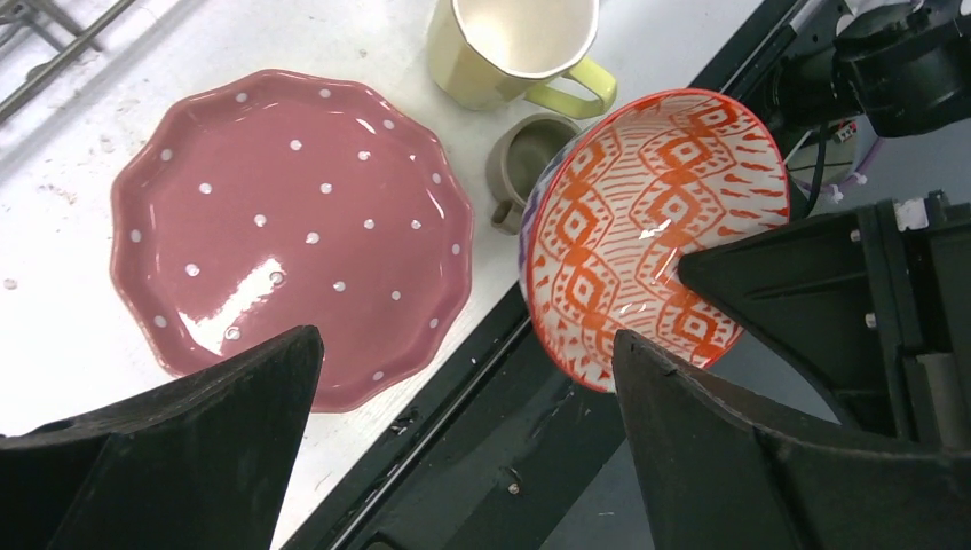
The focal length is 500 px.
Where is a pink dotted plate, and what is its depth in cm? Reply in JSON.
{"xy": [291, 206], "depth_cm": 29.2}
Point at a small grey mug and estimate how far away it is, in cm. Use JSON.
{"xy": [530, 143], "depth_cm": 36.3}
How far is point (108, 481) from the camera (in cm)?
6.6
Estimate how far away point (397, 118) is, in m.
0.302
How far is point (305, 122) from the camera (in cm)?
29.5
